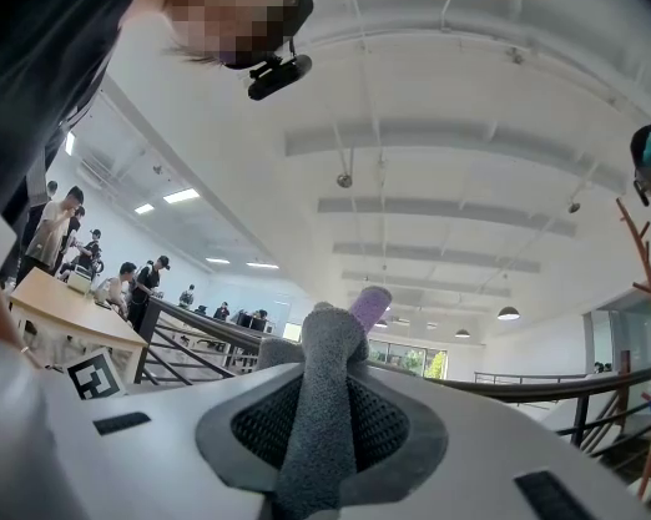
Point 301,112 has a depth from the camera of 2.17 m.
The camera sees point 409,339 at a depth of 6.10 m.
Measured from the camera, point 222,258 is 6.33 m away.
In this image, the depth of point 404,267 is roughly 5.04 m.
